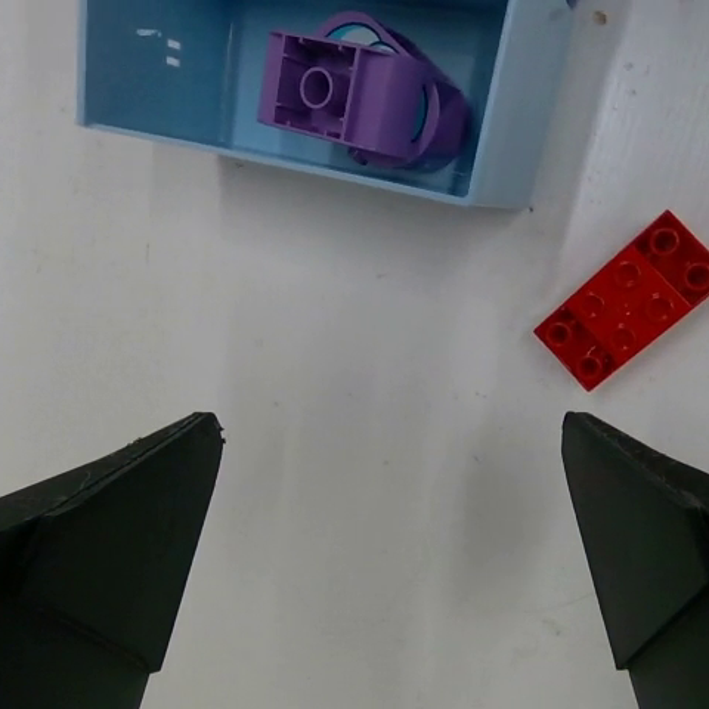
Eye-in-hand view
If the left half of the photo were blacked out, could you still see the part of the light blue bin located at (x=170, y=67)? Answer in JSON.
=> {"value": "no"}
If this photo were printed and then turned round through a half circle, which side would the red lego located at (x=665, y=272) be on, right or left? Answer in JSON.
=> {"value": "left"}
